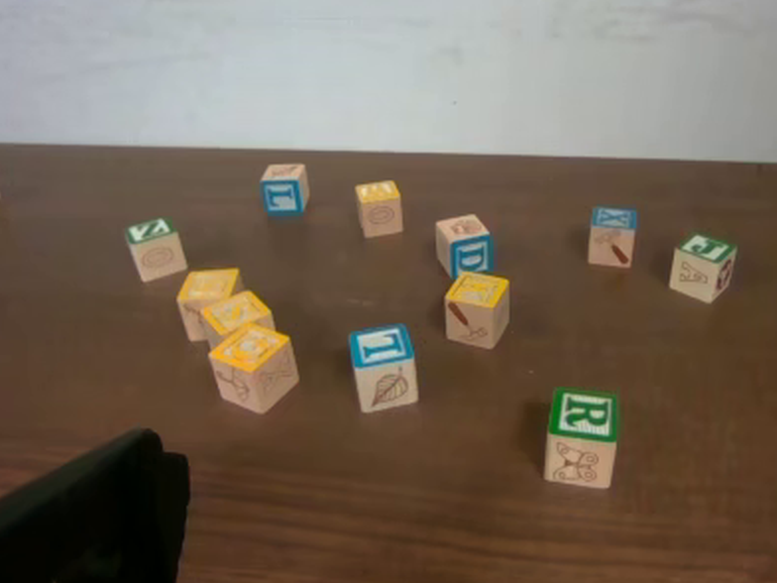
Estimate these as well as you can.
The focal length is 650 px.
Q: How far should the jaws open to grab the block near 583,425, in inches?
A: 1.1 in
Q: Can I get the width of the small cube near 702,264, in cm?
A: 3.6 cm
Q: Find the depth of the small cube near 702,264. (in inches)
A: 16.0 in
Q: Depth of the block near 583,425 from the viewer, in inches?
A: 11.2 in
